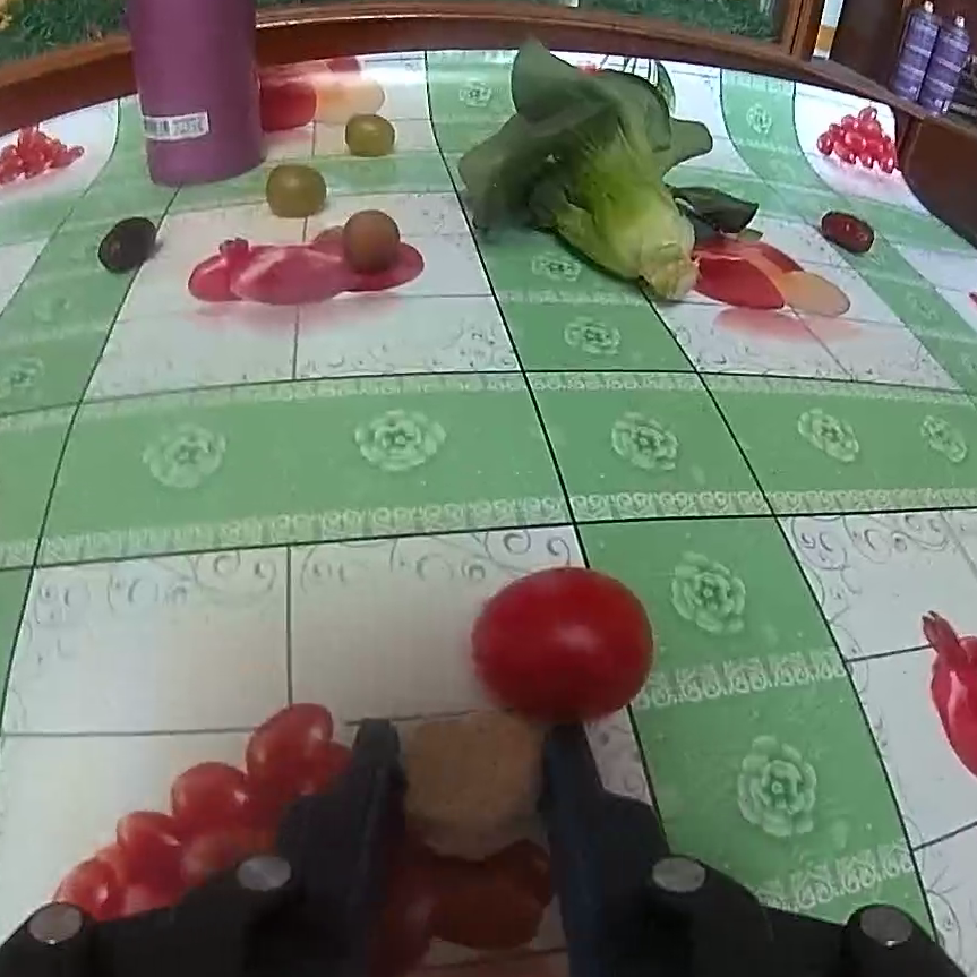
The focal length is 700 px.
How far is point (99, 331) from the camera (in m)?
0.21
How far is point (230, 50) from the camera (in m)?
0.25
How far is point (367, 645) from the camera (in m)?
0.14
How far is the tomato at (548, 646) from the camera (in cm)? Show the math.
Actual size ≈ 3.3 cm
Edge pixels: (473, 656), (651, 634)
Size in pixels = √((651 - 473)² + (656 - 634)²) = 179 px
Depth = focal length · actual size / size in pixels = 700 · 3.3 / 179 = 12.9 cm
